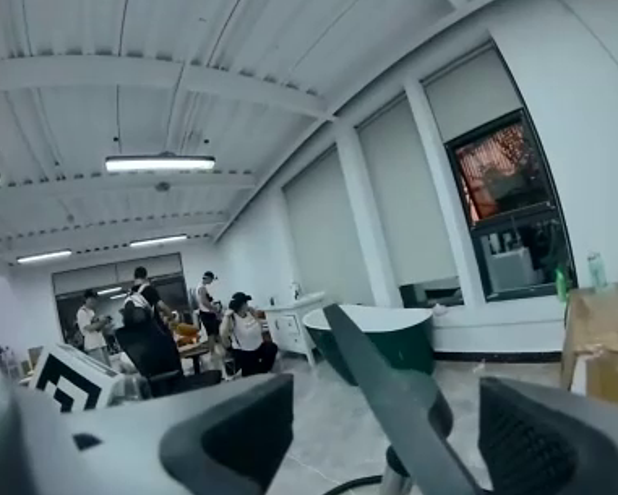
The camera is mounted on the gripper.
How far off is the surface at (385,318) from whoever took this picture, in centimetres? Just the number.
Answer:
199.4
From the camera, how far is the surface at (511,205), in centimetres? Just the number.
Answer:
142.2
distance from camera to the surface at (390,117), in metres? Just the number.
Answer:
2.222
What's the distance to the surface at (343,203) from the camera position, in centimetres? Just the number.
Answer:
282.6
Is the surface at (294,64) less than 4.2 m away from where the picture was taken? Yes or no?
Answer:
Yes.
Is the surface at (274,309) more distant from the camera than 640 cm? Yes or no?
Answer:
No.
